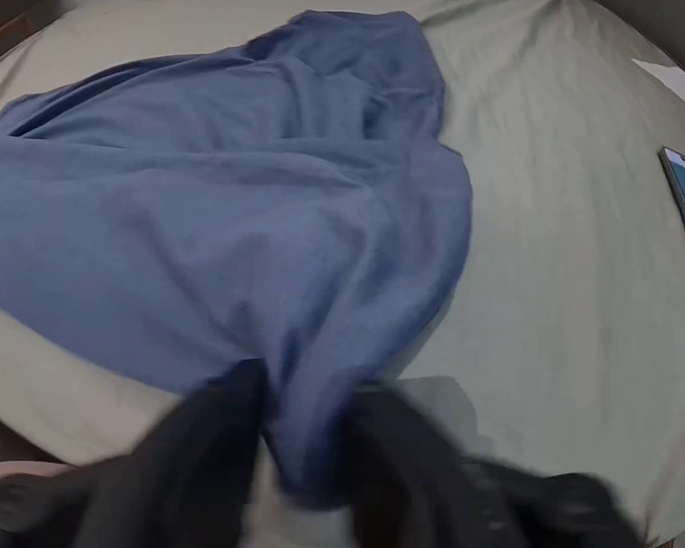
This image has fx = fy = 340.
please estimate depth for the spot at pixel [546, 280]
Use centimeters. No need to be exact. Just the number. 16
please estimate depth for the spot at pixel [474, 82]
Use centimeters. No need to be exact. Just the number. 24
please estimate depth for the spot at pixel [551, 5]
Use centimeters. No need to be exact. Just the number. 37
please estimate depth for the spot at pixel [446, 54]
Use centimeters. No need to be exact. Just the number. 26
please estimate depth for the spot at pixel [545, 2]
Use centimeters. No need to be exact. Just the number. 37
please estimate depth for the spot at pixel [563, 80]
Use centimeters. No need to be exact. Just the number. 24
